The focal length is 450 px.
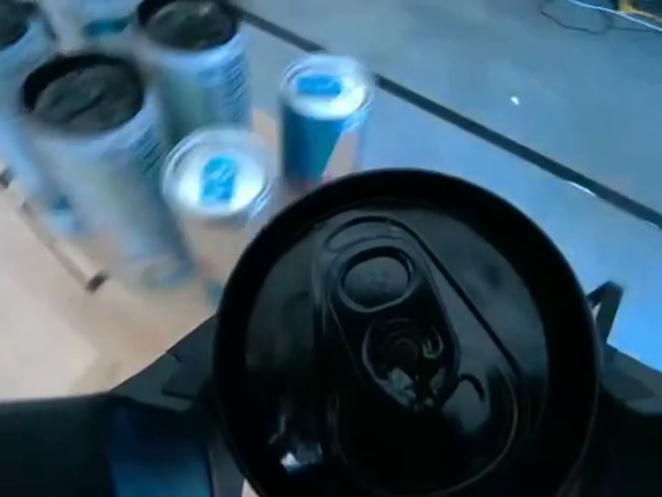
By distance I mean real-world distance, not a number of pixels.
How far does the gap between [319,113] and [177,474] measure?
0.217m

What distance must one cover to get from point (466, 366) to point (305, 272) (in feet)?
0.105

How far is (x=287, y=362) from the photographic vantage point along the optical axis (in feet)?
0.256

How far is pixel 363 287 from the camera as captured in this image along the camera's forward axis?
79 mm

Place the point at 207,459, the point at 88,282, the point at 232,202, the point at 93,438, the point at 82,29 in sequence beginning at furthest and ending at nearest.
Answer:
the point at 88,282 → the point at 82,29 → the point at 232,202 → the point at 207,459 → the point at 93,438

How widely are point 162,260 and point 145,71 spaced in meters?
0.107

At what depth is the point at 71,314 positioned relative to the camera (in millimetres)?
458

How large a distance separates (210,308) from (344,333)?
421 mm

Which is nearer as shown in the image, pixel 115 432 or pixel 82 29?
pixel 115 432

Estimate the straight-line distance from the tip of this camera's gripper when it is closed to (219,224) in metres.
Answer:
0.125

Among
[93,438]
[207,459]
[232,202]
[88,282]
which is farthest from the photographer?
[88,282]

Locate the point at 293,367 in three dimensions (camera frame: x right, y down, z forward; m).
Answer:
(-0.007, 0.021, 0.078)

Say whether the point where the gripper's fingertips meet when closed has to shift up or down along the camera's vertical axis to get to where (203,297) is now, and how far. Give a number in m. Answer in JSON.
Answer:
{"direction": "down", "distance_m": 0.034}

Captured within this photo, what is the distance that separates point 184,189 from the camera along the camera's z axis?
8.50 inches

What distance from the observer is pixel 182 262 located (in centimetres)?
28.7

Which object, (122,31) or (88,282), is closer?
(122,31)

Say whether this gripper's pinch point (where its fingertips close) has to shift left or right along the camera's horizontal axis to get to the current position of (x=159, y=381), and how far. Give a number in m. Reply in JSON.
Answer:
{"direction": "left", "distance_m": 0.036}

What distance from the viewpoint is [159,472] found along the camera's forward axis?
57 mm

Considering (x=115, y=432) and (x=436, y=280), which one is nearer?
(x=115, y=432)

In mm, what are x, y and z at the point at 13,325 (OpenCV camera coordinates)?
(-319, 77, 446)

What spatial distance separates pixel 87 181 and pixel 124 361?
28.6 cm

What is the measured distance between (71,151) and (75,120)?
1.9 centimetres

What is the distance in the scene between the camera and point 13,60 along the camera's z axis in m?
0.220

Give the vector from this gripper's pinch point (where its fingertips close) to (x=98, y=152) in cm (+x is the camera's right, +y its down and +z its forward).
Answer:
(-11.2, -6.0, 8.6)

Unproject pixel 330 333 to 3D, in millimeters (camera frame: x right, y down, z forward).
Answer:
(0, 15, 78)

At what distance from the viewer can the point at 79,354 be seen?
0.436m

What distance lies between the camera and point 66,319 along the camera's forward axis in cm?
45.4
